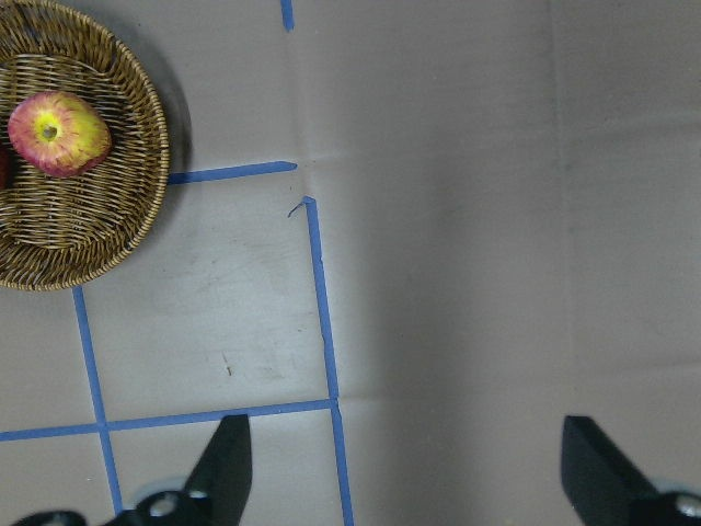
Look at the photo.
distance camera point <454, 347> Around 50.7 cm.
In the actual world, point <618, 354> is how far from point <454, 347>? approx 16.6 cm
From where this photo was taken, how far away is point <456, 16>? Maybe 45.4 cm.
Tell me how far into the scene point <618, 354> sits, measured from the camera. Roughly 51.1 cm from the viewpoint.
